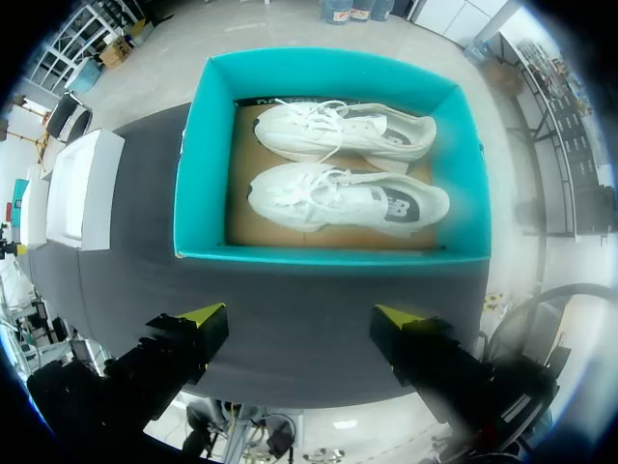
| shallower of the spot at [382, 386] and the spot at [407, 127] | spot at [407, 127] |
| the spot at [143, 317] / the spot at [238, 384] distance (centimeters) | 27.4 |
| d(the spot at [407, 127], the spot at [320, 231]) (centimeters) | 23.5 |
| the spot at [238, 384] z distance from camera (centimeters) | 34.8 |
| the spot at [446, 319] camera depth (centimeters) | 35.1 |
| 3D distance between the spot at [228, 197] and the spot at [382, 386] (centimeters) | 52.6 |
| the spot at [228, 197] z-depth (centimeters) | 33.6 |
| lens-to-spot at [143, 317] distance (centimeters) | 34.5 |
